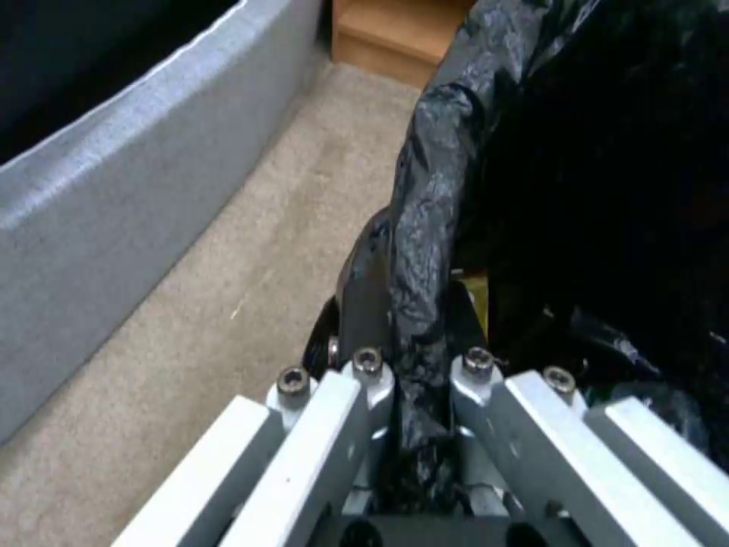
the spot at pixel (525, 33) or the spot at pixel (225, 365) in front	spot at pixel (525, 33)
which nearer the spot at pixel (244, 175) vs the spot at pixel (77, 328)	spot at pixel (77, 328)
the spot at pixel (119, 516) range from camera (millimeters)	360
